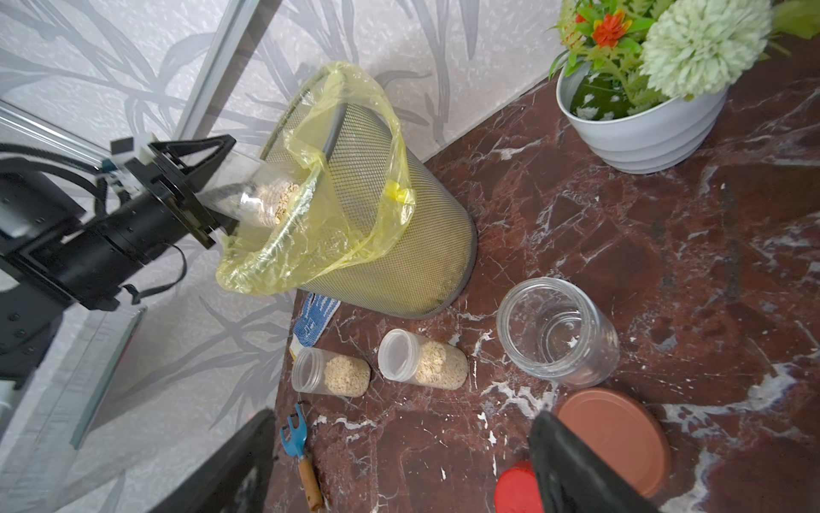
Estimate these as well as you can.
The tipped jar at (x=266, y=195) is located 0.29 metres from the end effector's fingertips.
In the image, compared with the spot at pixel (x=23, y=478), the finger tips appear higher.
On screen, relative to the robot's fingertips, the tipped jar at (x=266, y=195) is higher.
